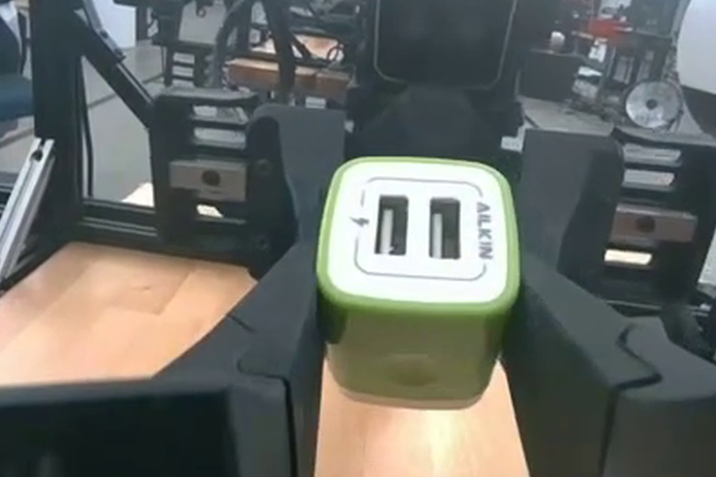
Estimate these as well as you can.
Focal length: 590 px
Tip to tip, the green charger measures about 4.7cm.
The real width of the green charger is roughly 3.1cm.
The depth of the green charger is 9.6cm.
